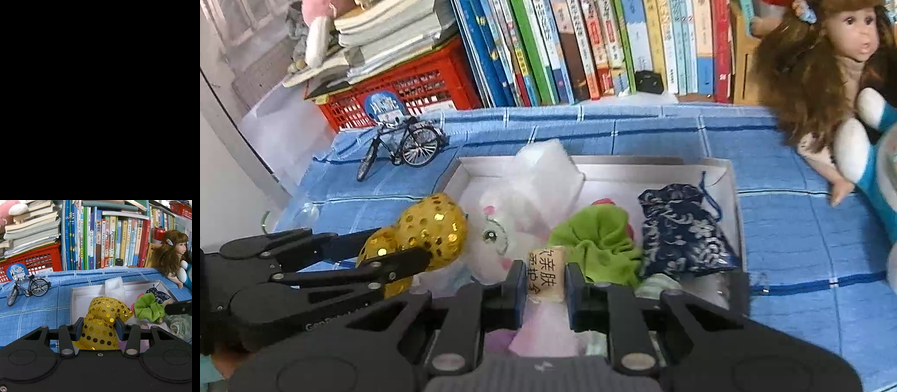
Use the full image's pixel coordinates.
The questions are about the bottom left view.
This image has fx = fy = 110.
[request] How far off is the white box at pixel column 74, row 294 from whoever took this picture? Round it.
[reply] 30 cm.
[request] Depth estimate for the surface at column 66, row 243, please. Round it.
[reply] 34 cm.
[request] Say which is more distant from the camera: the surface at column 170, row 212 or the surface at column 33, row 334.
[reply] The surface at column 170, row 212.
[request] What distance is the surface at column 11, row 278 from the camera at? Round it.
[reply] 34 cm.
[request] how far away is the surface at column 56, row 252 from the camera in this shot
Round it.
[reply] 33 cm.
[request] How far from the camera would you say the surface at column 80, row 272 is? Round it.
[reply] 40 cm.
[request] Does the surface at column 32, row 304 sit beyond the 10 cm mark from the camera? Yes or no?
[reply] Yes.
